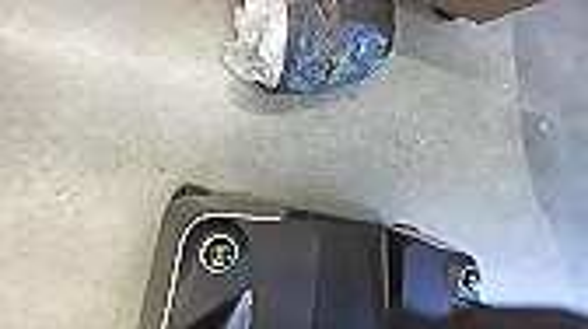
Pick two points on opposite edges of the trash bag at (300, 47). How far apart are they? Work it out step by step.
Physical size: about 37.5 cm
Endpoints: (225, 47), (390, 47)
Apparent size = 390 - 225 = 165 px
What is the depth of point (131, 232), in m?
0.684
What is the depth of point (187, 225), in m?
0.464
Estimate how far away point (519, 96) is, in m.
1.256
